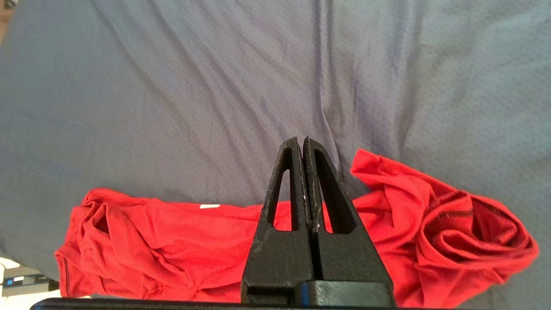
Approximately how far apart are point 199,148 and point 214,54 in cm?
14.9

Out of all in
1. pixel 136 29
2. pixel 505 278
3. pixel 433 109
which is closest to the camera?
pixel 505 278

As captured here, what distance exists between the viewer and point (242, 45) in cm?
42.2

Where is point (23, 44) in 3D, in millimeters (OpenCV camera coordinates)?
(-472, -208, 524)

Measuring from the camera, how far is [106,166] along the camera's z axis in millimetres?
418

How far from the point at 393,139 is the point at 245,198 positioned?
0.20 meters

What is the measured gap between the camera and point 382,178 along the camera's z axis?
12.13 inches

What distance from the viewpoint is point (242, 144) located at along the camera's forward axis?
0.39 m

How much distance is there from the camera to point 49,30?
516mm

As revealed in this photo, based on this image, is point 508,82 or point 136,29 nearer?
point 508,82

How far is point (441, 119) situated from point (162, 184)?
0.38 metres

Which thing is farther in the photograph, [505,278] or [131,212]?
[131,212]

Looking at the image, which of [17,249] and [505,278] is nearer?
[505,278]

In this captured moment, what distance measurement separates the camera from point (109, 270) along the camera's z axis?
0.34 meters

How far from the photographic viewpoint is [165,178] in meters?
0.40

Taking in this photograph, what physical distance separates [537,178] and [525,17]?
0.698 ft

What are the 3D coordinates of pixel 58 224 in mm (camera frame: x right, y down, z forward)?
(-320, 103, 411)

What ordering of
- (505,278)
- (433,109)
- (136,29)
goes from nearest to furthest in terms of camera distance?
(505,278) < (433,109) < (136,29)

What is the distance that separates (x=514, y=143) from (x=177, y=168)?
422 mm

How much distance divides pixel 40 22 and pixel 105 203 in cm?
41.0

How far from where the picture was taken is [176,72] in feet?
1.42

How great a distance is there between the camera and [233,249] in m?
0.33

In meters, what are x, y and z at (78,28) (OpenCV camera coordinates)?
(-0.353, -0.229, 0.500)
